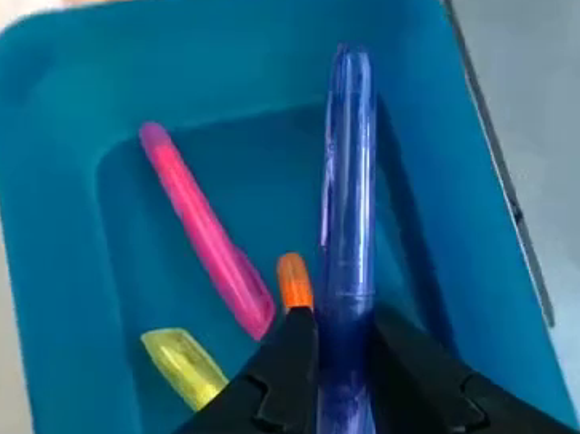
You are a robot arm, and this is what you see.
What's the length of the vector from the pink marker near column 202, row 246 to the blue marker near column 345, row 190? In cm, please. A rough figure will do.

approximately 9 cm

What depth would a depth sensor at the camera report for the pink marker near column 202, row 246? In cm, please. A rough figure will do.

approximately 18 cm

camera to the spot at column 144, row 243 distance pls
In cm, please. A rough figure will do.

approximately 19 cm

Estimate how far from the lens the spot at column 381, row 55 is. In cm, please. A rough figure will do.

approximately 18 cm

